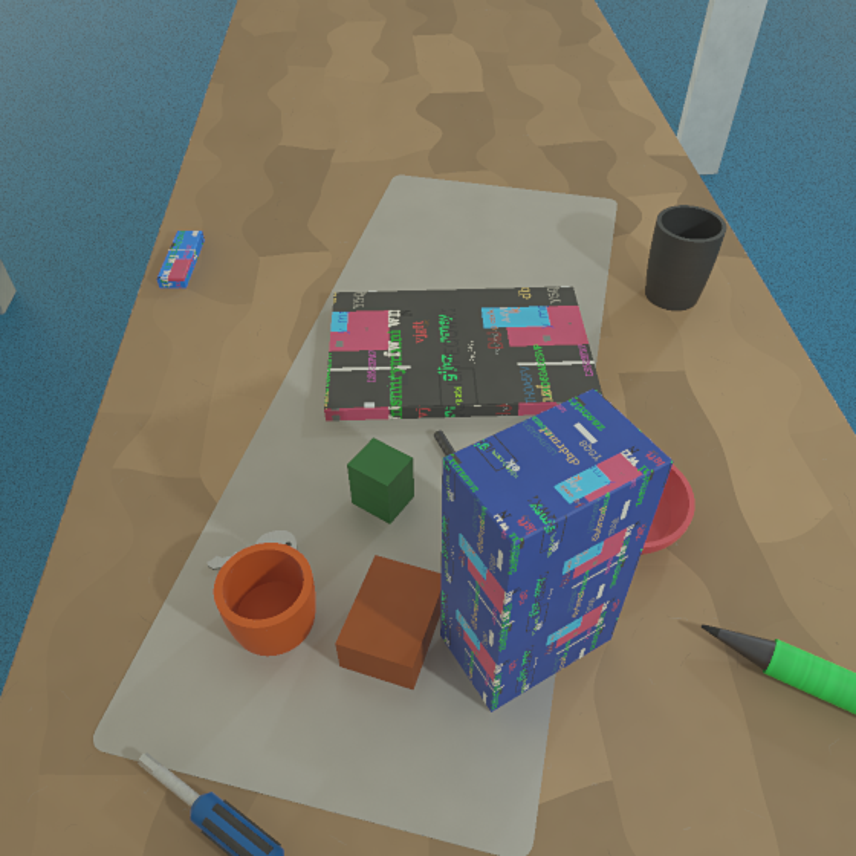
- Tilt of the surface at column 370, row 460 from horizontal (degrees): 0
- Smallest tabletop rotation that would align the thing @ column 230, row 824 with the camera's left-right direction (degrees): 33
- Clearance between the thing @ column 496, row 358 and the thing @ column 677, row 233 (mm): 58
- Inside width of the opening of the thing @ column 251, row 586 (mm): 41
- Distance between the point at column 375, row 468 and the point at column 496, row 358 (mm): 148
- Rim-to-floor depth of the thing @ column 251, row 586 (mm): 29
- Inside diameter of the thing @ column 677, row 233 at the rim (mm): 44
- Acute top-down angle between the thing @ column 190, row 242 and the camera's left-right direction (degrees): 89
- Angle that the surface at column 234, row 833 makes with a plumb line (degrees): 83
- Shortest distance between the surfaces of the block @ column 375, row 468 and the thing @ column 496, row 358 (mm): 50
